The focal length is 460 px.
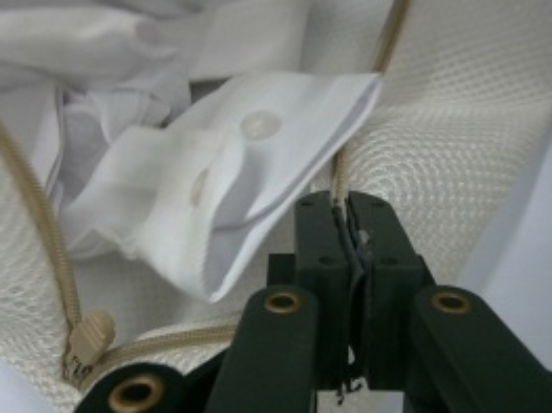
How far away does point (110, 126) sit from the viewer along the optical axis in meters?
0.165

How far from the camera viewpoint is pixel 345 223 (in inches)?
3.78

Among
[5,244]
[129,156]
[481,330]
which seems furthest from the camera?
[129,156]

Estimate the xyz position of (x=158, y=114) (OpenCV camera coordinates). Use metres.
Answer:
(-0.043, -0.034, 0.169)

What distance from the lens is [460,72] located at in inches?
5.40

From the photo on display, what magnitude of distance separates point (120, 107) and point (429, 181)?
11.0cm

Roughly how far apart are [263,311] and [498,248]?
13.6 centimetres

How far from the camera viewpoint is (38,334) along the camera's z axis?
0.386 ft

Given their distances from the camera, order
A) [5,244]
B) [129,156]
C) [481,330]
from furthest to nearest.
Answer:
[129,156] → [5,244] → [481,330]

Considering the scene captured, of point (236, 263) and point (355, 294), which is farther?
point (236, 263)

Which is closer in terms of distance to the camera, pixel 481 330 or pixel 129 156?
pixel 481 330

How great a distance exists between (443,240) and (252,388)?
0.089m

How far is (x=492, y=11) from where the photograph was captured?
13.7cm

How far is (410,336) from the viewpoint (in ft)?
0.233

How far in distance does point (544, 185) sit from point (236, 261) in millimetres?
136

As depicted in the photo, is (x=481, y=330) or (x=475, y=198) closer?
(x=481, y=330)

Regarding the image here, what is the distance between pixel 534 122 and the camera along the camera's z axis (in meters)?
0.145

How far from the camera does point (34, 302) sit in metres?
0.111

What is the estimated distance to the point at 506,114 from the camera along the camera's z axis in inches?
5.54

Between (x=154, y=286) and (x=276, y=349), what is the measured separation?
0.361 feet

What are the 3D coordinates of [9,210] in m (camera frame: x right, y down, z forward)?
(-0.057, 0.001, 0.100)

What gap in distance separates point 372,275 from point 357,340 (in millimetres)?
13

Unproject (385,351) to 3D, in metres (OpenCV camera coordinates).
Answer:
(0.018, 0.024, 0.076)
